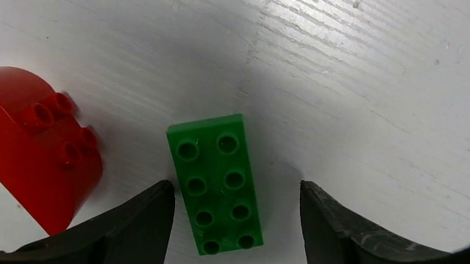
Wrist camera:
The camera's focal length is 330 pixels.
- the rounded red brick at (40,147) offset from gripper (L/R): Left 0.065 metres
- end effector tip to the flat green eight-stud brick at (216,183) distance: 0.012 metres
